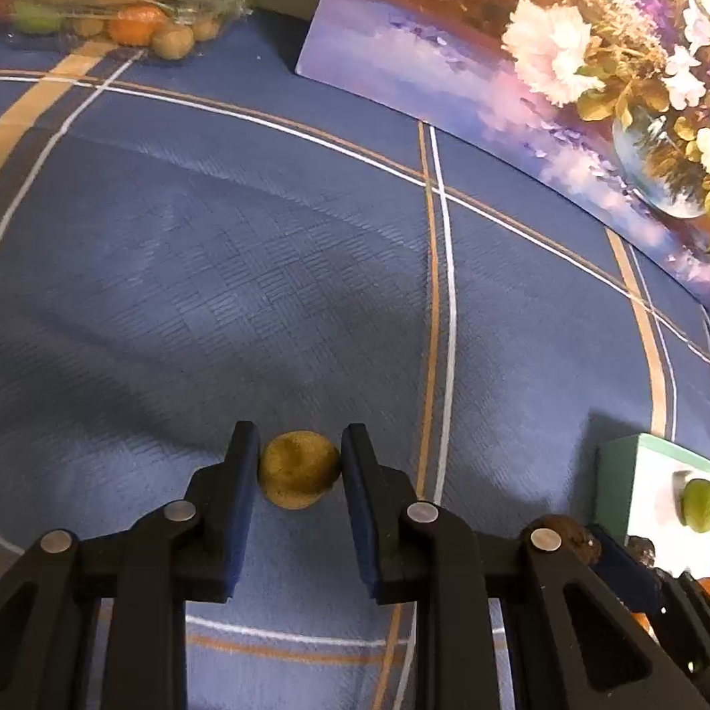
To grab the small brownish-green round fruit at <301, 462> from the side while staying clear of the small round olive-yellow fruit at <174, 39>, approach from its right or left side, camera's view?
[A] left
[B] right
[B] right
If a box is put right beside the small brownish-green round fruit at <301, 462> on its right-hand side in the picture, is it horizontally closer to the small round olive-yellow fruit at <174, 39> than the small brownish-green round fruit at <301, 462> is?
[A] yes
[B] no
[B] no
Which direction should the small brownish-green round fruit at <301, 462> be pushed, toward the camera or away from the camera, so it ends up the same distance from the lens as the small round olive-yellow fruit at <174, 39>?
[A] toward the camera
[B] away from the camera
[B] away from the camera
